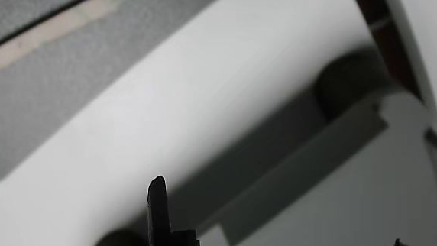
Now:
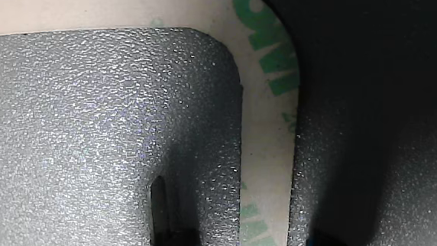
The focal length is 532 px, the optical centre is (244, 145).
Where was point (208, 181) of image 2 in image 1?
out of view
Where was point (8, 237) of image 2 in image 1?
out of view
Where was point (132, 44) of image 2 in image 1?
out of view
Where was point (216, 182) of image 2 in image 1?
out of view
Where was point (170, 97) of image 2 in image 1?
out of view
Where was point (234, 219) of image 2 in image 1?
out of view
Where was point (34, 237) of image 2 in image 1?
out of view
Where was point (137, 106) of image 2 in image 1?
out of view
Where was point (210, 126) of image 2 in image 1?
out of view
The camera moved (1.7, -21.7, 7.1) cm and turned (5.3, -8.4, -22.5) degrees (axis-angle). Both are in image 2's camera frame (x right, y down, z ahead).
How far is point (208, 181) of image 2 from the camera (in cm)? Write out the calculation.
Match in image 1: out of view, so can't triangulate
Estimated depth ≈ 11.3 cm
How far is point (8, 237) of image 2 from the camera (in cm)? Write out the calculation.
Match in image 1: out of view, so can't triangulate
Estimated depth ≈ 12.4 cm
